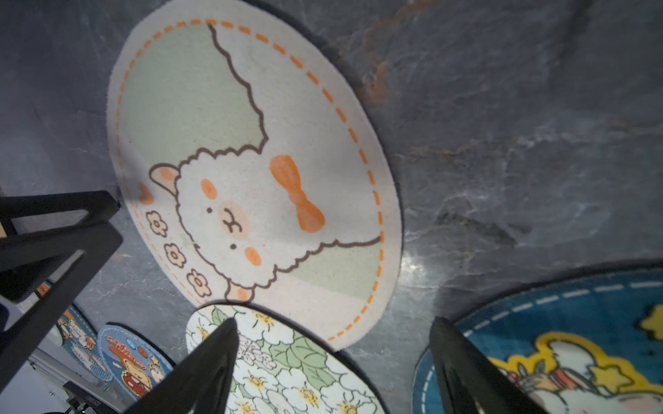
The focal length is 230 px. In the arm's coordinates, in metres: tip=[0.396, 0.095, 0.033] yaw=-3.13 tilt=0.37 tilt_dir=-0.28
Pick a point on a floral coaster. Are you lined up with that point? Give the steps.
Floral coaster: at (288, 375)
Spot straight below the gripper: (347, 298)
Offset right in the picture ≈ -0.039 m
Offset up in the picture ≈ -0.073 m
Picture right, in the arm's axes = (cos(yaw), sin(yaw)) = (cos(-3.13), sin(-3.13)) = (-1.000, -0.012)
Picture up, in the arm's axes = (-sin(yaw), cos(yaw)) = (0.012, -1.000)
Move = offset right * picture right + offset up * picture up = -0.039 * (-1.000, -0.012) + (-0.073) * (0.012, -1.000) = (0.038, 0.073) m
New position = tip + move = (0.396, 0.095) + (0.038, 0.073) = (0.434, 0.168) m
Distance to move = sqrt(0.038^2 + 0.073^2) = 0.082 m
Lined up (within 0.02 m)? 0.082 >= 0.02, so no
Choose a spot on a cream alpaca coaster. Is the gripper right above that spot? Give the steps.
Cream alpaca coaster: at (252, 168)
Spot straight below the gripper: (347, 298)
Offset right in the picture ≈ -0.047 m
Offset up in the picture ≈ 0.057 m
Picture right, in the arm's axes = (cos(yaw), sin(yaw)) = (cos(-3.13), sin(-3.13)) = (-1.000, -0.012)
Picture up, in the arm's axes = (-sin(yaw), cos(yaw)) = (0.012, -1.000)
Move = offset right * picture right + offset up * picture up = -0.047 * (-1.000, -0.012) + 0.057 * (0.012, -1.000) = (0.048, -0.056) m
New position = tip + move = (0.396, 0.095) + (0.048, -0.056) = (0.444, 0.039) m
Distance to move = sqrt(0.048^2 + (-0.056)^2) = 0.074 m
Lined up (within 0.02 m)? 0.074 >= 0.02, so no
